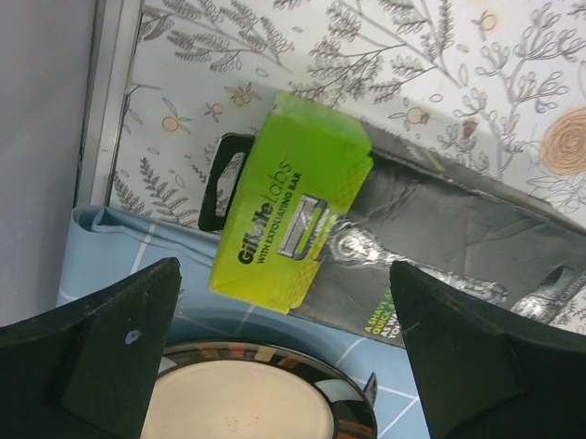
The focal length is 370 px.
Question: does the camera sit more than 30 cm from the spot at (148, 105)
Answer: nope

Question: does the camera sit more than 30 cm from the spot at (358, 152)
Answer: nope

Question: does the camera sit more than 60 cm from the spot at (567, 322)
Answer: nope

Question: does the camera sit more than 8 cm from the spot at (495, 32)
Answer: yep

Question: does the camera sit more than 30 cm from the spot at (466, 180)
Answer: nope

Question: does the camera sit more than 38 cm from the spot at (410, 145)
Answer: nope

